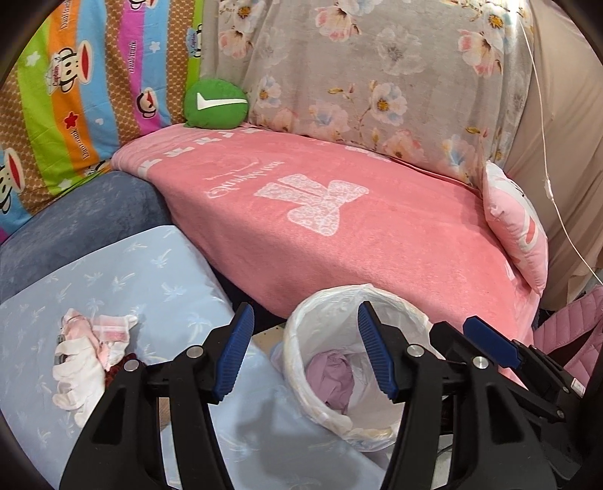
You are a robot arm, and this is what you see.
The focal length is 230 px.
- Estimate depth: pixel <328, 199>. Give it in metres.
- I'd say 0.539 metres.
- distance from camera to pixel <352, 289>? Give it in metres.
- Close to 0.370 metres.
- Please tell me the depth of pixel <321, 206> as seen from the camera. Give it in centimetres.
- Somewhere near 51.1 centimetres.
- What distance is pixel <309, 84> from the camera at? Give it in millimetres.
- Close to 818 millimetres.
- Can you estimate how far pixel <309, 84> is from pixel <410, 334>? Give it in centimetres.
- Around 97.7 centimetres.
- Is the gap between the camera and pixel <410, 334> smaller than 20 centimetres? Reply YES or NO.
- NO
